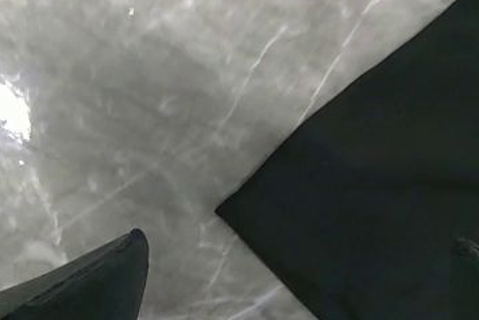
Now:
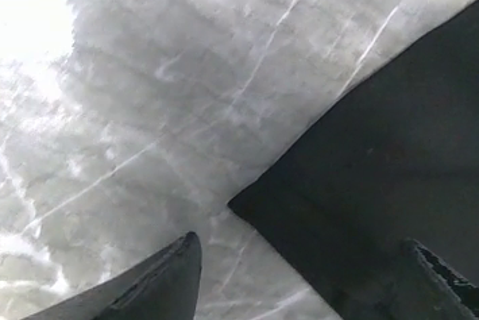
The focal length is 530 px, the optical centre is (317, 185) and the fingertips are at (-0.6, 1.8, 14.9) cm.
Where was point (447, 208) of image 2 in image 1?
[388, 210]
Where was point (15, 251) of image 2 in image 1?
[38, 257]
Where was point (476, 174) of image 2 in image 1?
[409, 182]
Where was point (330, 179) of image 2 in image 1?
[295, 189]
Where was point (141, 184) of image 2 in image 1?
[144, 197]
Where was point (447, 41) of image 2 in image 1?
[379, 78]
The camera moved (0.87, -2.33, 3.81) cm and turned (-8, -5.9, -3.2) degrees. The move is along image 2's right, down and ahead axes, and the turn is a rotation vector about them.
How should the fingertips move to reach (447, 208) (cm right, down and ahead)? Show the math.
Same point in image 1: (388, 210)
Lens distortion: small
With the camera's turn undone = (388, 210) rotated by (8, 5.9, 3.2) degrees = (445, 141)
Disparity in y = 141 − 208 = -67 px
Pixels from centre = 141 − 185 = -44 px
Depth = (focal length × move down − pixels from centre × move ahead) / disparity = (530 × (-2.33) − (-44) × 3.81) / (-67) = (-1234.9 − (-167.64)) / (-67) = -1067.26 / (-67) = 15.9 cm
Right of the camera = (x − centre x) × depth / focal length = (447 − 317) × 15.9 / 530 = 3.9 cm
Down from the camera = (y − centre y) × depth / focal length = (208 − 185) × 15.9 / 530 = 0.7 cm
From the fingertips = (right, down, depth) − fingertips = (3.9, 0.7, 15.9) − (-0.6, 1.8, 14.9) = (4.5, -1.1, 1.0) cm
Would the fingertips close on that exact spot? maybe
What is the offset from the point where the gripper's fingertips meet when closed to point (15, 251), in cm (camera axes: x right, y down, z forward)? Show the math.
Same point in image 1: (38, 257)
Lens distortion: small
With the camera's turn undone = (38, 257) rotated by (8, 5.9, 3.2) degrees = (105, 168)
Disparity in x = 105 − 15 = 90 px
Pixels from centre = 105 − 317 = -212 px
Depth = (focal length × move right − pixels from centre × move ahead) / disparity = (530 × 0.87 − (-212) × 3.81) / 90 = (461.1 − (-807.72)) / 90 = 1268.82 / 90 = 14.1 cm
Right of the camera = (x − centre x) × depth / focal length = (15 − 317) × 14.1 / 530 = -8.0 cm
Down from the camera = (y − centre y) × depth / focal length = (251 − 185) × 14.1 / 530 = 1.8 cm
From the fingertips = (right, down, depth) − fingertips = (-8.0, 1.8, 14.1) − (-0.6, 1.8, 14.9) = (-7.4, 0.0, -0.8) cm
Would the fingertips close on that exact spot? no
